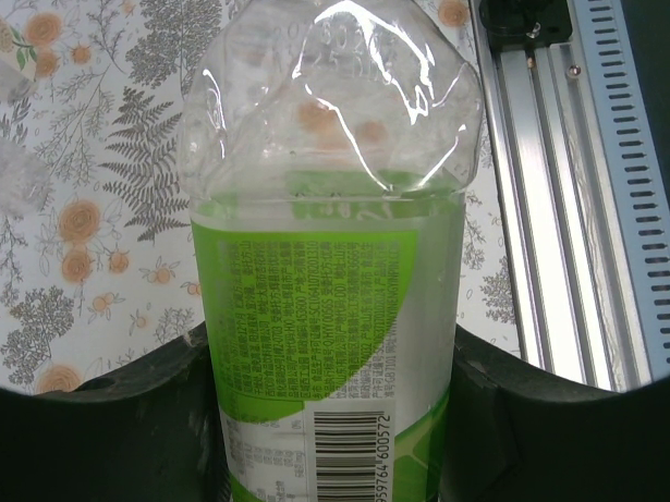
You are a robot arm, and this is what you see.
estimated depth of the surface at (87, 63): 41.7 centimeters
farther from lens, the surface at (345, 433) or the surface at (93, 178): the surface at (93, 178)
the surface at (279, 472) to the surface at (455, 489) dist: 3.7 centimeters
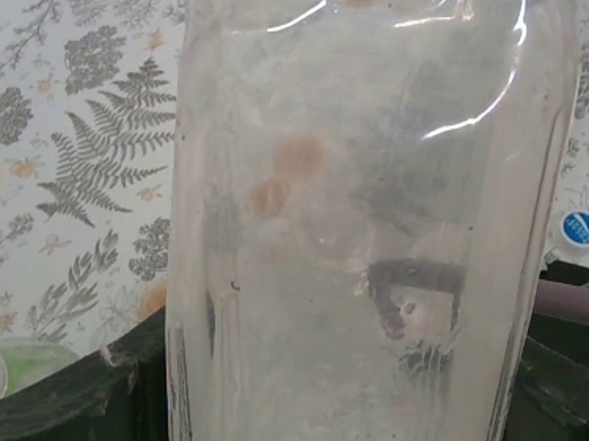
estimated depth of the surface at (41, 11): 55.7 centimeters
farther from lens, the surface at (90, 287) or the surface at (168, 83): the surface at (168, 83)
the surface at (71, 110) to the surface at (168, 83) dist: 8.0 centimeters
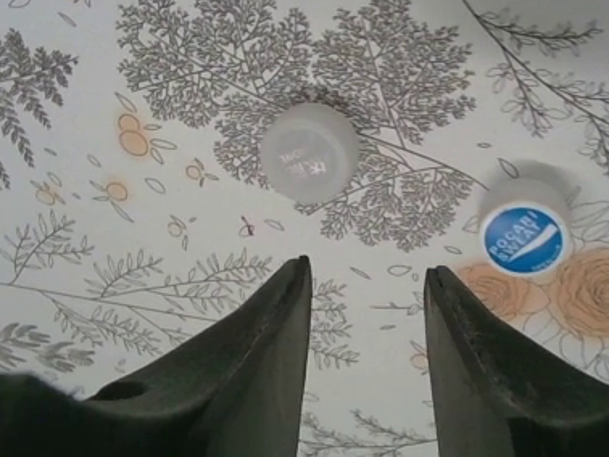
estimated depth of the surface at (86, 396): 32.7 centimeters
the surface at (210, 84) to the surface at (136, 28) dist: 3.0 centimeters
